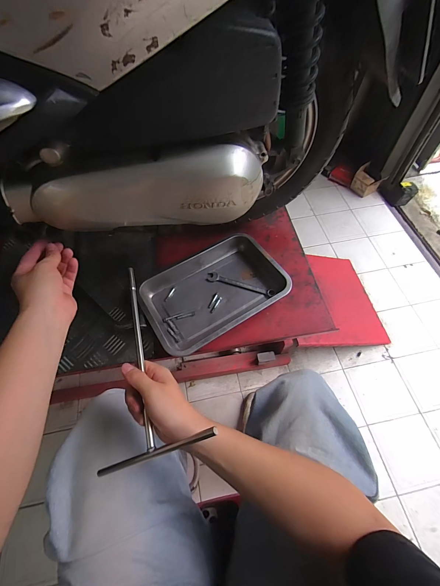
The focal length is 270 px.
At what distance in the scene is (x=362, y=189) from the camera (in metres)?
1.53

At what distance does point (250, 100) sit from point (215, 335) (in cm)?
38.6

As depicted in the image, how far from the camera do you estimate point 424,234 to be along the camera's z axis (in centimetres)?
149.3

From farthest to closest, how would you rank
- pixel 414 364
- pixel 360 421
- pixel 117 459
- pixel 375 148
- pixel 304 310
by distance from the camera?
1. pixel 375 148
2. pixel 414 364
3. pixel 360 421
4. pixel 304 310
5. pixel 117 459

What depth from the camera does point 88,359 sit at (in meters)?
0.57

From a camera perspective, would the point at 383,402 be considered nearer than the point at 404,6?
No

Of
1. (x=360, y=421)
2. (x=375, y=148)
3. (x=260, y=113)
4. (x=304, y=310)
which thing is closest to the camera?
(x=260, y=113)

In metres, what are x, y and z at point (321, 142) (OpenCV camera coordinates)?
(0.203, -0.301, 0.542)

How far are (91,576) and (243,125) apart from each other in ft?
2.06

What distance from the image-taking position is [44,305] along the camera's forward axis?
35.5 cm

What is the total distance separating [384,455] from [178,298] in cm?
88.6

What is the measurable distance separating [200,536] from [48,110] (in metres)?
0.62

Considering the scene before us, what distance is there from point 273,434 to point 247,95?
1.621 ft

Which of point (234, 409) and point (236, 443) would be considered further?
point (234, 409)

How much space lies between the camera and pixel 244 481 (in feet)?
1.13

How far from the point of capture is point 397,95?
48.4 cm

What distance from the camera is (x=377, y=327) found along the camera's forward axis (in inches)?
45.38

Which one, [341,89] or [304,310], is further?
[304,310]

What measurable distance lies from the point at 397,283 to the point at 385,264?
0.11m

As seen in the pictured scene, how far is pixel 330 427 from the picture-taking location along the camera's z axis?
17.27 inches

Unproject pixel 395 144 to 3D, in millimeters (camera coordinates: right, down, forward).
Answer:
(895, -756, 1381)

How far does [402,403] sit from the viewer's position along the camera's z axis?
3.282 feet

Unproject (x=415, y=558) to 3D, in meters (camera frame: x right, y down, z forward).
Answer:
(0.202, 0.275, 0.281)
